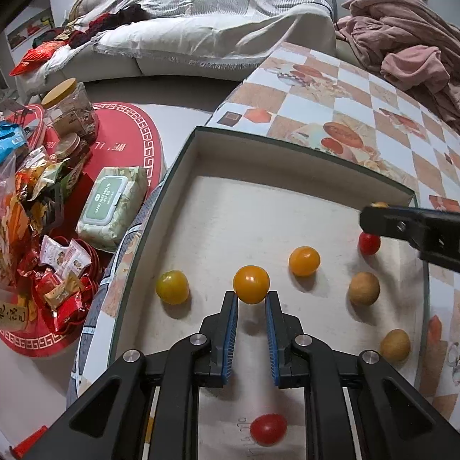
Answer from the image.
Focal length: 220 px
As for the tray at (239, 200) and the yellow tomato at (250, 281), the farther away is the tray.
Taking depth into account, the red cherry tomato at (368, 243) and the yellow tomato at (250, 281) are 103mm apart.
The real width of the yellow tomato at (250, 281) is roughly 21mm.
The red cherry tomato at (368, 243) has a depth from the camera of 156mm.
